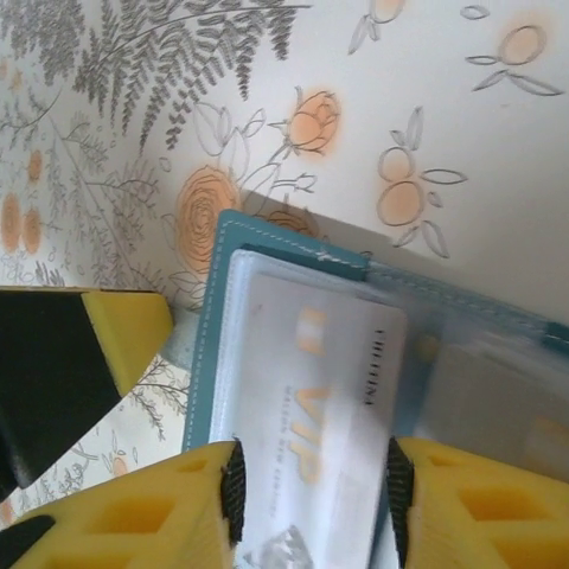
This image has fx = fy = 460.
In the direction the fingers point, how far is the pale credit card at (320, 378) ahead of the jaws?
Approximately 2.7 centimetres.
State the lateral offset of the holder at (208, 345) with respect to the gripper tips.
3.5 centimetres to the left.
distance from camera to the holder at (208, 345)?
Approximately 15.3 centimetres.
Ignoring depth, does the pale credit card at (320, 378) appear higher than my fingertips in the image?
Yes.
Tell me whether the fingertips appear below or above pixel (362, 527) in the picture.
Above.
